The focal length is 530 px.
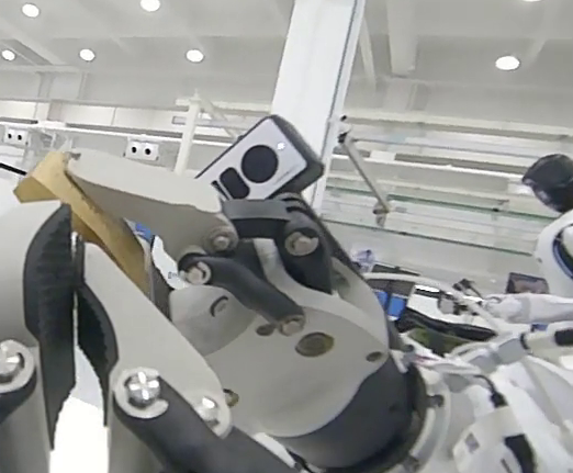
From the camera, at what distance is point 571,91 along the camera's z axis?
19.820ft

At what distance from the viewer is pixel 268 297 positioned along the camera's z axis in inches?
6.34

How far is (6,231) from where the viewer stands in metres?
0.10

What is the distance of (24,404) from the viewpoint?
0.244ft

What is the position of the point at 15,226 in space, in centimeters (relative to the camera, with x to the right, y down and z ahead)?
(-5.4, -0.2, 10.0)

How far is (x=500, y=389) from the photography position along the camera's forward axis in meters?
0.22

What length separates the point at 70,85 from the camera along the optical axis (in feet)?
20.60

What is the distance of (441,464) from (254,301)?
11.0 centimetres

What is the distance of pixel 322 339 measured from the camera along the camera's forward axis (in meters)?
0.18

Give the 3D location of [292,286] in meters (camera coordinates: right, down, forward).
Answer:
(0.002, 0.016, 0.171)

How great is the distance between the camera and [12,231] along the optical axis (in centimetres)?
9.8

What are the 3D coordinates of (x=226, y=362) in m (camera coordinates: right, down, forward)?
(-0.019, 0.042, 0.179)

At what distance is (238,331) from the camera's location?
0.17 m
